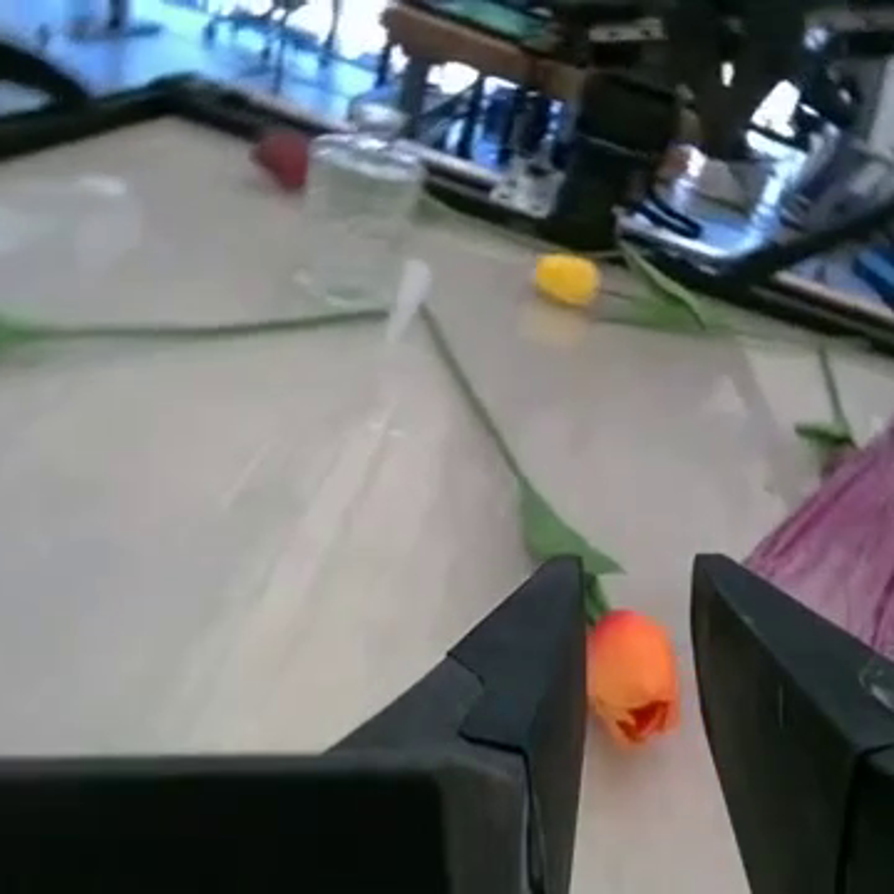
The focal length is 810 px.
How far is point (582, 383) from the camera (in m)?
0.501
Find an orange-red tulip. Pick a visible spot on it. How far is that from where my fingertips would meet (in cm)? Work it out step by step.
Where the fingertips would meet: at (638, 595), depth ≈ 11.0 cm
Orange-red tulip: at (629, 676), depth ≈ 25.5 cm
Ahead = object depth - fingertip depth = 25.5 - 11.0 = 14.5 cm
Right of the fingertips ≈ 1.1 cm
Down from the fingertips ≈ 5.1 cm
Distance = √(ahead² + right² + down²) = √(14.5² + 1.1² + 5.1²) = 15.4 cm
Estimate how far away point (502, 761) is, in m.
0.057
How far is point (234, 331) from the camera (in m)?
0.419
